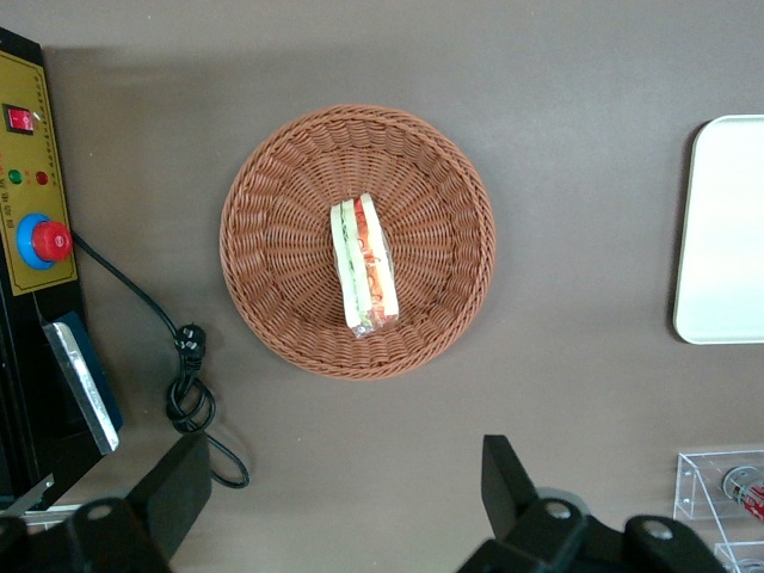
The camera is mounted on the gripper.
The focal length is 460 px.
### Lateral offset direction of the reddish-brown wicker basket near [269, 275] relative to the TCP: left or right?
Hmm, left.

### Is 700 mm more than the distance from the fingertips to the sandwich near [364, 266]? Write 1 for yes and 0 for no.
1

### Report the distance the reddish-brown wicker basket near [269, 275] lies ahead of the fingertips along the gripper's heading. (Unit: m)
About 0.383 m, forward only.

